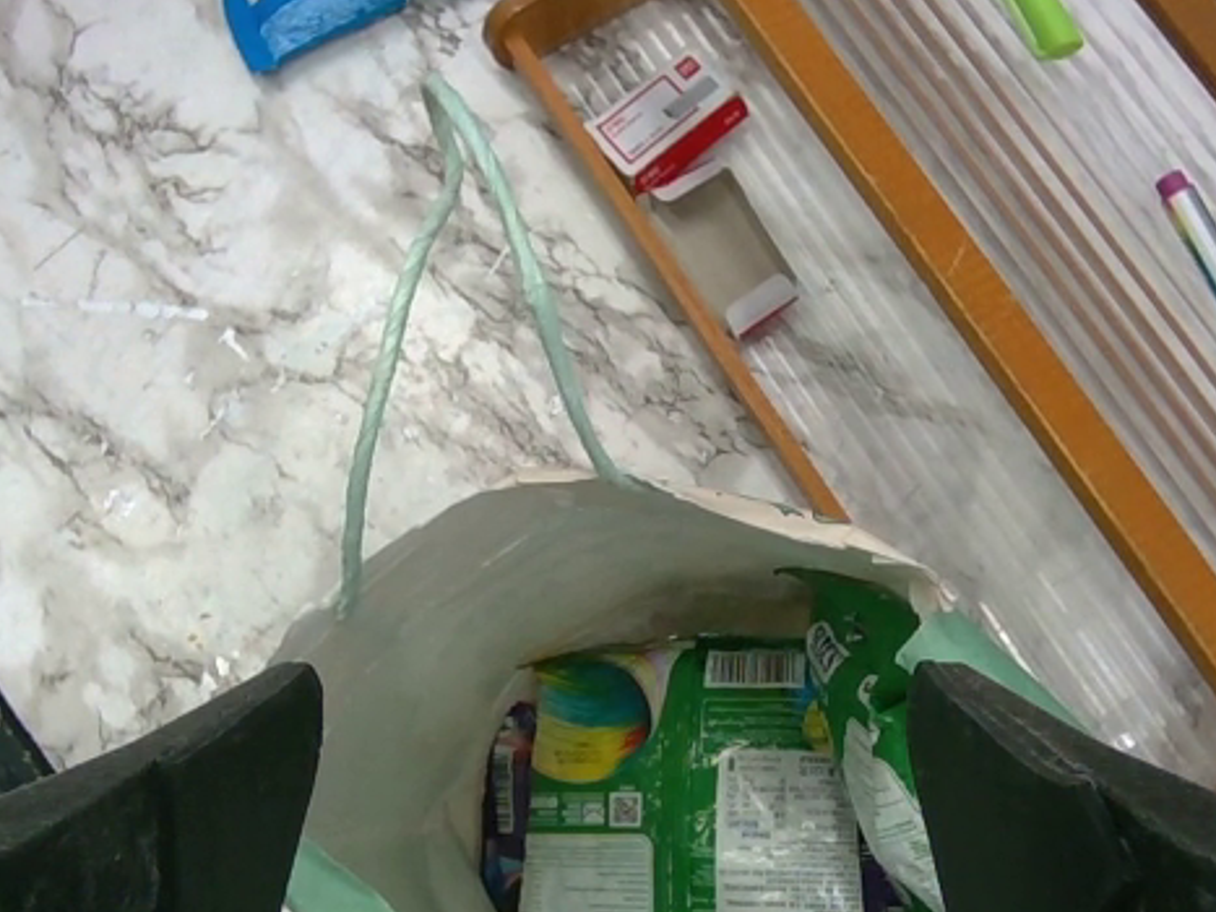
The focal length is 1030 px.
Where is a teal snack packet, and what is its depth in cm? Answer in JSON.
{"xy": [693, 895], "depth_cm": 35.0}
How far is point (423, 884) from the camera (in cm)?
36.5
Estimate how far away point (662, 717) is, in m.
0.368
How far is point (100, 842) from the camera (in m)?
0.087
